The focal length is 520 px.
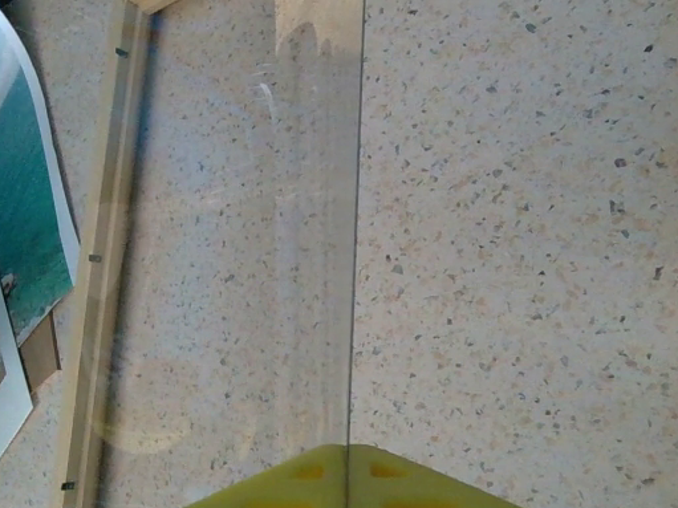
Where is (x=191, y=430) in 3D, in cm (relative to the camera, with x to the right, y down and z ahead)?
(-7.9, 9.5, 27.4)

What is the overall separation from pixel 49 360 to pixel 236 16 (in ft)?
0.888

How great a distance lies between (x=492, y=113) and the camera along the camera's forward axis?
0.206 meters

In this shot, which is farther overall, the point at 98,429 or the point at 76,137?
the point at 76,137

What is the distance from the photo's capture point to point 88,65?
416mm

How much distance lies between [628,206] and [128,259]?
11.22 inches

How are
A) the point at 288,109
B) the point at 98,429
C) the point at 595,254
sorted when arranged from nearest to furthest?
the point at 595,254 < the point at 288,109 < the point at 98,429

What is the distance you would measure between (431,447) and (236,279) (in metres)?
0.134

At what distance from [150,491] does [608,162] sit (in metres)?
0.280

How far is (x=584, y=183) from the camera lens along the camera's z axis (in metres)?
0.181

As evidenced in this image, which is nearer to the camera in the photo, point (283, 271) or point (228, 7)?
point (283, 271)

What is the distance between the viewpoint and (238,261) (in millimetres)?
276

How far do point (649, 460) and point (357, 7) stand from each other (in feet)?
0.747

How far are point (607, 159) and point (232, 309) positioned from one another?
0.607 feet

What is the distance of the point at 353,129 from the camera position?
0.808ft

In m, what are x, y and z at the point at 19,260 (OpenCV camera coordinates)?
(-0.263, 0.005, 0.424)

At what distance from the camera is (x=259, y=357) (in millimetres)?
255

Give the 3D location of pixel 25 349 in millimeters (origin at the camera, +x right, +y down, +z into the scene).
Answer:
(-242, 74, 395)

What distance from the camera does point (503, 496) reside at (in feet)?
0.581

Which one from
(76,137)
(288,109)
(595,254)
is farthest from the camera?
(76,137)

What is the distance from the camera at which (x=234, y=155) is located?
0.958 feet

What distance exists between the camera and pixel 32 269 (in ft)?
1.337
